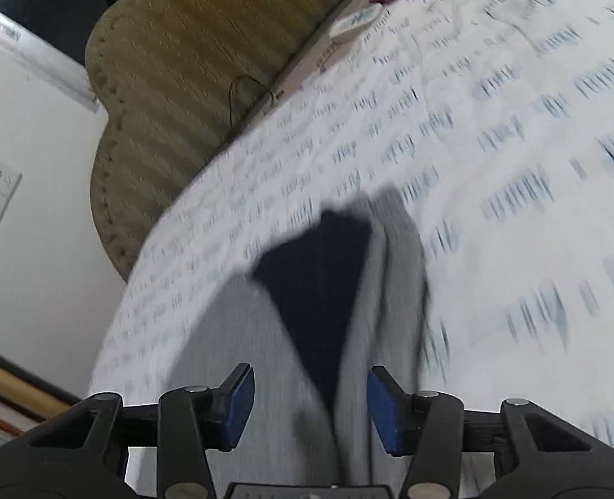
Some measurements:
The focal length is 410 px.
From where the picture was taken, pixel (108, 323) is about 1.175 m away.
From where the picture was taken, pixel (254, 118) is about 1.103 m away.
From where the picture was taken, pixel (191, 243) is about 0.670 m away.
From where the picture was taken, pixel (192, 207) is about 0.811 m away.
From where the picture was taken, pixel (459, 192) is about 0.241 m away.
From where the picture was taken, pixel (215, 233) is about 0.598 m away.
